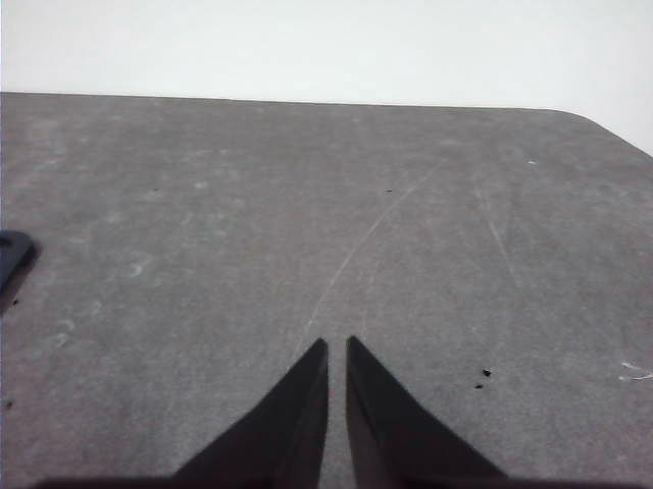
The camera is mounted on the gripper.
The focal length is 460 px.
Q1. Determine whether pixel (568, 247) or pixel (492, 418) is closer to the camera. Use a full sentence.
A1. Of pixel (568, 247) and pixel (492, 418), the one in front from the camera's view is pixel (492, 418).

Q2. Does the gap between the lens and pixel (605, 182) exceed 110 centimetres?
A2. no

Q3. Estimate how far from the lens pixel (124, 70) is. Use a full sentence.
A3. The distance from the camera to pixel (124, 70) is 64.0 centimetres.

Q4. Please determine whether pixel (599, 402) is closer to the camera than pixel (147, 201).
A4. yes

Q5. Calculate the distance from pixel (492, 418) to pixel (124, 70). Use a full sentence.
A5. Taking depth into account, pixel (492, 418) and pixel (124, 70) are 63.6 centimetres apart.

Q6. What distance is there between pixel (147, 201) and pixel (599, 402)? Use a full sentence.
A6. In the real scene, pixel (147, 201) and pixel (599, 402) are separated by 37.6 centimetres, point to point.

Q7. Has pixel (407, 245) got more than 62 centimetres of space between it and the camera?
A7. no

